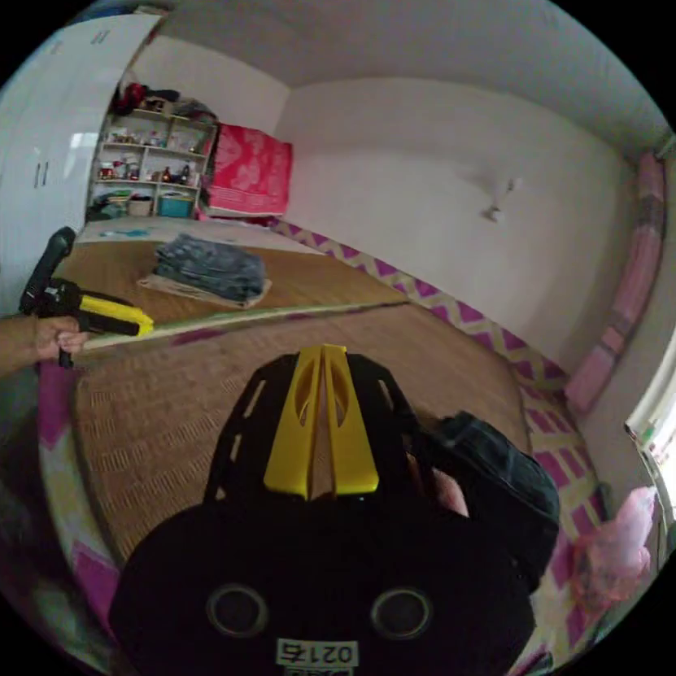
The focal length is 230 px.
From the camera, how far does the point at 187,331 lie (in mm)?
505

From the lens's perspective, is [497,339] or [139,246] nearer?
[139,246]

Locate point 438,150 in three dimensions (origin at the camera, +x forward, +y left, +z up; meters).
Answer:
(1.459, -0.859, 1.562)

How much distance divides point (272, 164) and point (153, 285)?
2.403m

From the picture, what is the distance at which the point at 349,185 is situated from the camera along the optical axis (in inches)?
78.46

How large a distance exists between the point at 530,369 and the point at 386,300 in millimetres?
1278

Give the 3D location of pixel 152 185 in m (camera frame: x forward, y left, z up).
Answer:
(1.573, 1.873, 1.595)

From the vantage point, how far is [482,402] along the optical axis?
778mm

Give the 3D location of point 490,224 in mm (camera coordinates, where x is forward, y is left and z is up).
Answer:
(1410, -1159, 854)

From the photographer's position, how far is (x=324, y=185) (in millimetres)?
2148

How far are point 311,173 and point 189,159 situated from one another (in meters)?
1.398

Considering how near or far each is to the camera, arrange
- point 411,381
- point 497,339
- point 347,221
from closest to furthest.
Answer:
point 411,381
point 497,339
point 347,221

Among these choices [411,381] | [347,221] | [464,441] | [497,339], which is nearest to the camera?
[464,441]

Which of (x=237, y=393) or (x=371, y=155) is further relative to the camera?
(x=371, y=155)

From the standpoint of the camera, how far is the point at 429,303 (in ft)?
5.989

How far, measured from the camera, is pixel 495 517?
0.886 feet

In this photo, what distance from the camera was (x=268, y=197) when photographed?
231.2 centimetres

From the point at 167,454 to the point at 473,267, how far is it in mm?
1977

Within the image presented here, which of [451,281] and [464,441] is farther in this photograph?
[451,281]

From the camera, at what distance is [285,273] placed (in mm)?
1197

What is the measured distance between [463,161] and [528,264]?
3.126 feet

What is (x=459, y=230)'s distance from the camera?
1562mm

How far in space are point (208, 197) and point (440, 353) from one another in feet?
8.276
